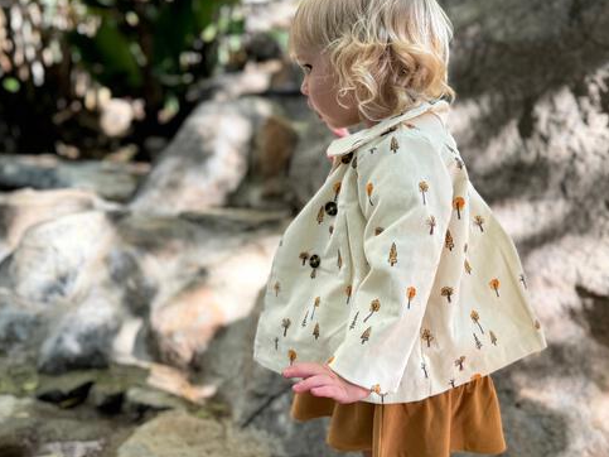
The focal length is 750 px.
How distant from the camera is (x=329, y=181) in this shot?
5.19 ft

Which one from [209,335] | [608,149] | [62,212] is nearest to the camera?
[608,149]

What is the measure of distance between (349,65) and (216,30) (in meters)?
4.20

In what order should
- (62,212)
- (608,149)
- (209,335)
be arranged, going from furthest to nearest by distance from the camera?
1. (62,212)
2. (209,335)
3. (608,149)

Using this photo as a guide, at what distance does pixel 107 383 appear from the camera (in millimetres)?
2673

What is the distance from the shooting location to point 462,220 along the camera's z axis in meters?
1.50

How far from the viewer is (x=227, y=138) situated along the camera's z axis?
3938mm

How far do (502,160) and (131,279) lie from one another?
1.52m

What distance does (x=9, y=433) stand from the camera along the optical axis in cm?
235

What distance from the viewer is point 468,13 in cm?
272

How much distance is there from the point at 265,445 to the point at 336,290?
3.29 ft

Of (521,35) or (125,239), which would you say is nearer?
(521,35)

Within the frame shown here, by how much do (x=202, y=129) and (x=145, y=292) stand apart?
1.25 meters

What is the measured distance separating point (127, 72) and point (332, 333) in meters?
4.00

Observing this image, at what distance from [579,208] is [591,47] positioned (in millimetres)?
528

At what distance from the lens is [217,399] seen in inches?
103

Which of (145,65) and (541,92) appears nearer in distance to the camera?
(541,92)

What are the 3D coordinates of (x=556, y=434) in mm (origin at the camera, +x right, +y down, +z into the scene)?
(746, 610, 2206)

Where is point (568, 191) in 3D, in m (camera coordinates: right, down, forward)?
(0.84, -0.12, 2.35)

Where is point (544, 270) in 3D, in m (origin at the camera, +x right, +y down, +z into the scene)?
(0.76, 0.13, 2.36)

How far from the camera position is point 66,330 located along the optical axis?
2.82 m

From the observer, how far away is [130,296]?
9.87 feet

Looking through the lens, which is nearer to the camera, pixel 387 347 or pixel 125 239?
pixel 387 347
